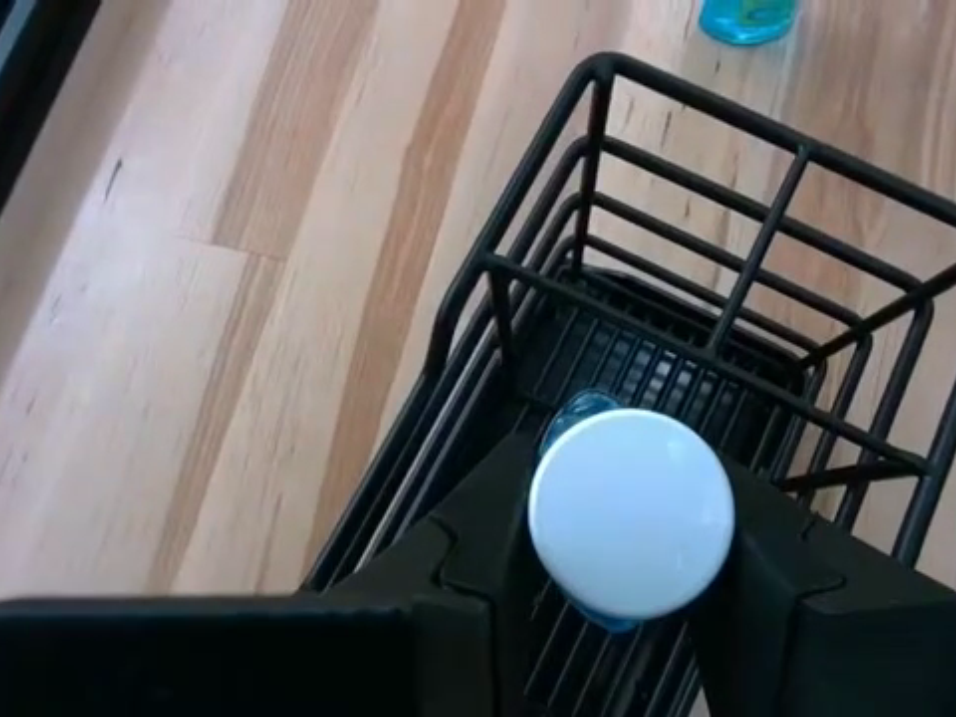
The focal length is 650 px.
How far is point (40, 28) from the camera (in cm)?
20.4
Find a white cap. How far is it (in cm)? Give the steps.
Pixel: (630, 512)
Endpoints: (587, 616), (666, 416)
Apparent span = √((666 - 587)² + (616 - 416)²) = 215 px
True span ≈ 2.5 cm
Depth = focal length · true span / apparent span = 650 · 2.5 / 215 = 7.6 cm
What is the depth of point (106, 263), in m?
0.19
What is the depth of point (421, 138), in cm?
20.4
